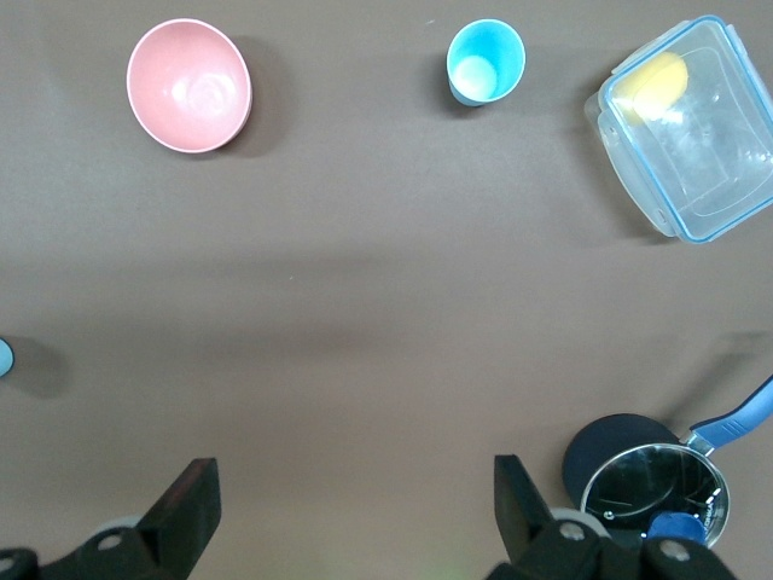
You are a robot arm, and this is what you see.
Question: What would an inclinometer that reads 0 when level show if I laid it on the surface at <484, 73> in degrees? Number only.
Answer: 1

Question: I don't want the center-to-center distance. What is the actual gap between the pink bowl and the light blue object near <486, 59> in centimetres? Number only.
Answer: 22

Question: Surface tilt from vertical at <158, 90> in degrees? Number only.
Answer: 44

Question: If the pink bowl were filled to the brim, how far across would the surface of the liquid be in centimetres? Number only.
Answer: 12

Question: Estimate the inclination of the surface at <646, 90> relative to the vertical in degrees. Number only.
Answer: 74

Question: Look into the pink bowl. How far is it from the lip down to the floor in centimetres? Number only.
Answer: 4

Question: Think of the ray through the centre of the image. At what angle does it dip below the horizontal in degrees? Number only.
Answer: 78

